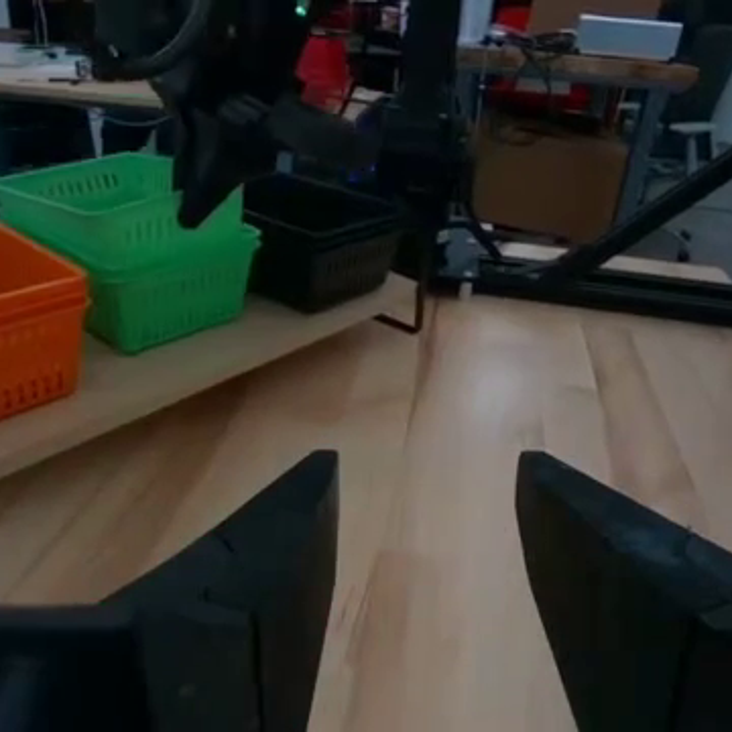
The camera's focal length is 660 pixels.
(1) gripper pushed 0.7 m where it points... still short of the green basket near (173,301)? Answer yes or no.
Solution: no
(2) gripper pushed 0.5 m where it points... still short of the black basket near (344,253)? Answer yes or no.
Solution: no
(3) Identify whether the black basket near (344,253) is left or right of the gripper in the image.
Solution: The lateral correction needed for the black basket near (344,253) is to the left.
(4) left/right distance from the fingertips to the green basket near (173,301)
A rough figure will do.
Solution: To line the gripper up with the green basket near (173,301), it needs to move 14 cm to the left.
